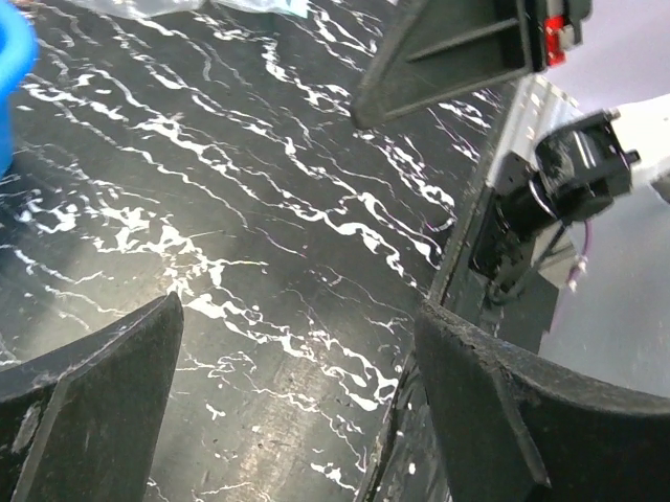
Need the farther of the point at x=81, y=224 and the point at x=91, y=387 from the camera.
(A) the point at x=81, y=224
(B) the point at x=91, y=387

A

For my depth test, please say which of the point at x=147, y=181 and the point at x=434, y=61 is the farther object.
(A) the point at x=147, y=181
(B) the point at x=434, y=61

A

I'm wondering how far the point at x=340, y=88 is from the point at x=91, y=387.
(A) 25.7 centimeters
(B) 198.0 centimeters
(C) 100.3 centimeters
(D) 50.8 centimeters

D

